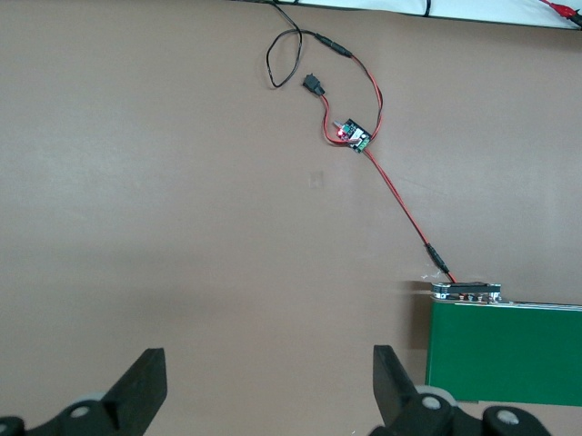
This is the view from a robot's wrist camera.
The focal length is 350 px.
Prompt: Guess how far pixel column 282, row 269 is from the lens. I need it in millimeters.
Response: Somewhere near 591mm.

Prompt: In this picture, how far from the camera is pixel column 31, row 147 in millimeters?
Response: Maybe 571mm.

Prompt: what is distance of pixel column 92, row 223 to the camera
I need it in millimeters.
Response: 579mm, roughly.

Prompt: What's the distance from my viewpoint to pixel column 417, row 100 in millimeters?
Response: 587mm.

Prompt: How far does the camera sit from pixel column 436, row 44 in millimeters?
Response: Somewhere near 585mm.

